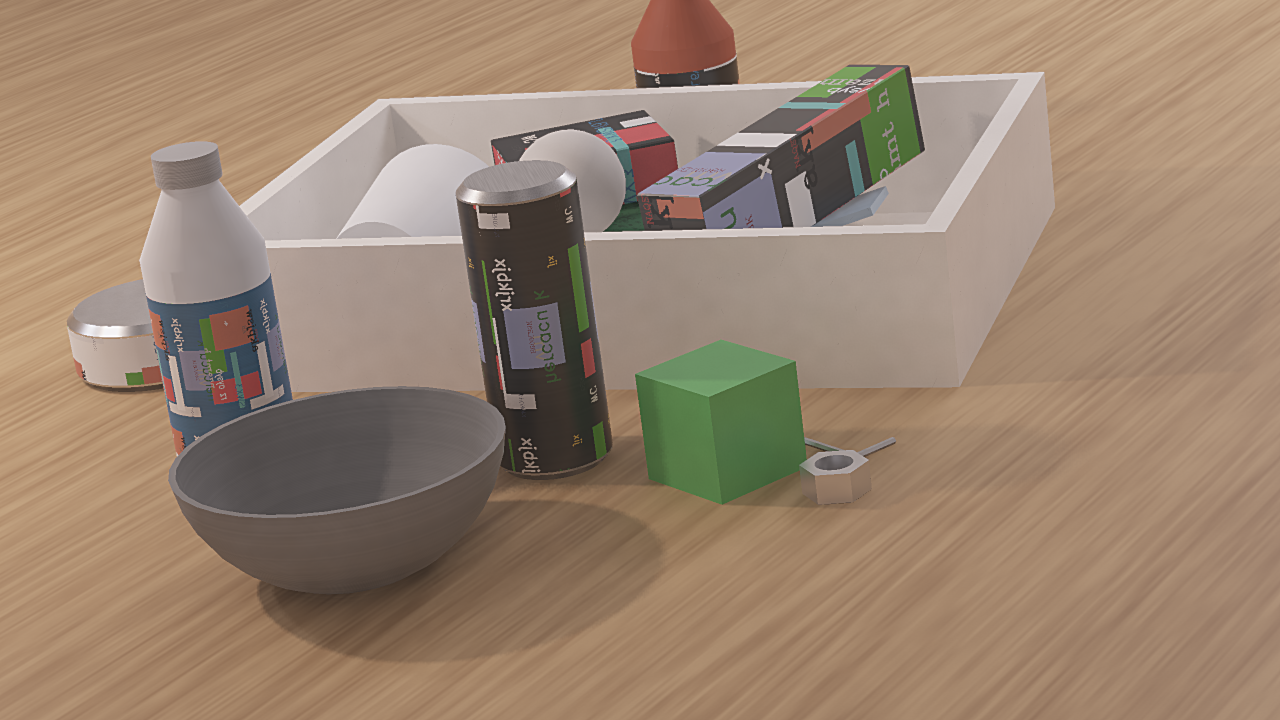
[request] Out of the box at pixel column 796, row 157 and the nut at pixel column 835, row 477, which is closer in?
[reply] Looks like the nut.
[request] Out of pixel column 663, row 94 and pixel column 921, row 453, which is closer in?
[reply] Looks like pixel column 921, row 453.
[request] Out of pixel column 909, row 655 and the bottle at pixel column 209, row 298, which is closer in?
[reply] Looks like pixel column 909, row 655.
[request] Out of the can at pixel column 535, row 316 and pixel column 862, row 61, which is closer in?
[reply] Looks like the can at pixel column 535, row 316.
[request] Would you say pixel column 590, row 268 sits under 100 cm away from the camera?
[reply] Nope.
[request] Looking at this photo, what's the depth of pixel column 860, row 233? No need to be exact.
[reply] Looks like 135 cm.
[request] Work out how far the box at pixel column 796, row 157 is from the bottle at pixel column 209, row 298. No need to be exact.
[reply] Estimated: 31 cm.
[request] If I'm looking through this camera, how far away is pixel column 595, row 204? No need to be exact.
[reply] Estimated at 148 cm.
